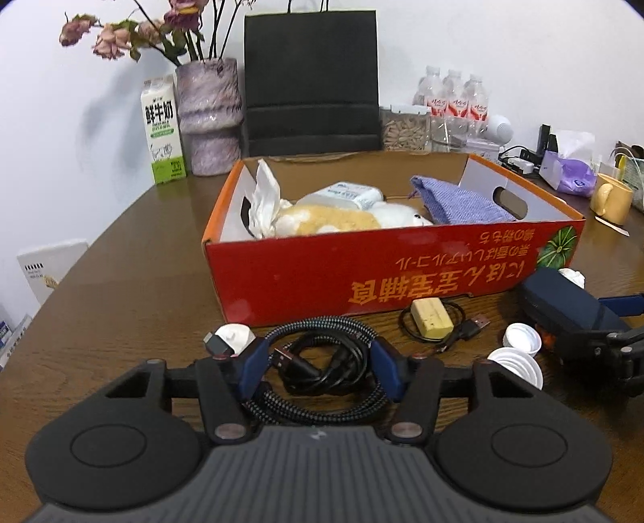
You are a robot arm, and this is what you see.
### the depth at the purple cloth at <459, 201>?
25.1 cm

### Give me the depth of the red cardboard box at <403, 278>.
19.8 cm

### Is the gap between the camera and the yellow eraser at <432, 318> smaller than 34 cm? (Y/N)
Y

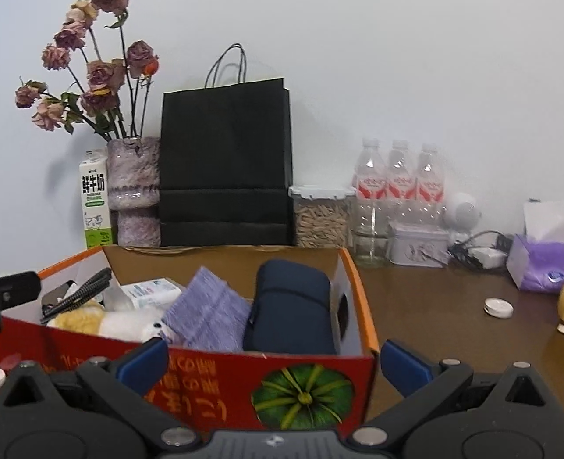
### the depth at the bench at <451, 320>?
33.8 cm

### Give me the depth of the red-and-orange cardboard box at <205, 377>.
16.8 cm

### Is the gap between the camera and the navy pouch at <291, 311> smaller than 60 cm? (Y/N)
Y

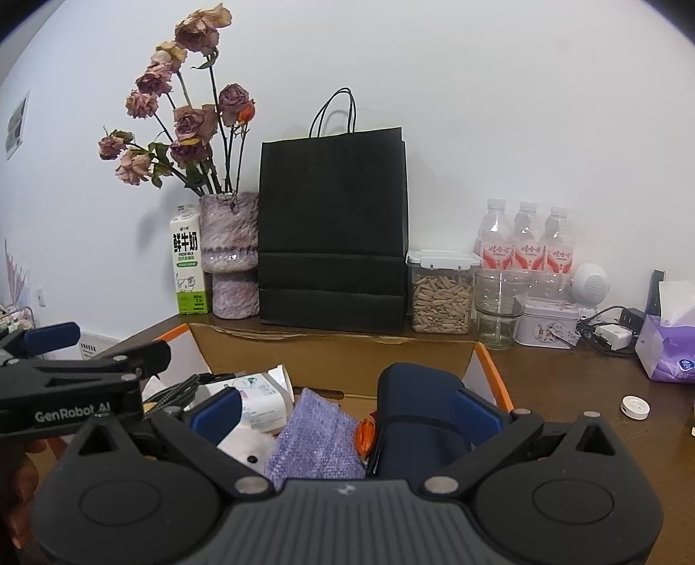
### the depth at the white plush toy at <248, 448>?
19.2 cm

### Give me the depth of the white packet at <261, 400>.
25.7 cm

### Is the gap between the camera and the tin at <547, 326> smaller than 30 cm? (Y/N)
N

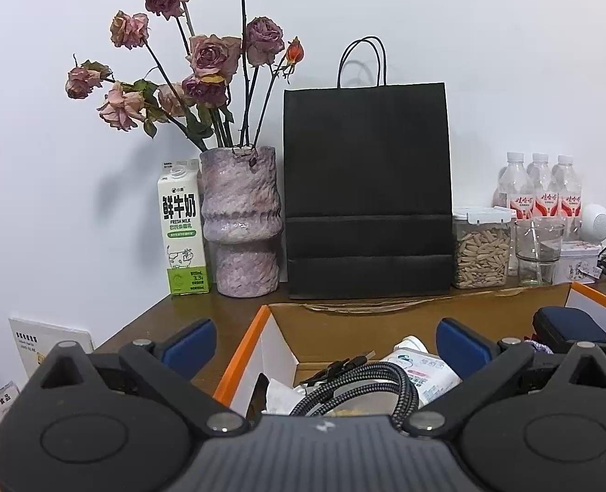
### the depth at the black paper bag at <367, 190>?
50.0 cm

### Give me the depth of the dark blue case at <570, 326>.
20.9 cm

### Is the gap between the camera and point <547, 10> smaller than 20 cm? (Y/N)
N

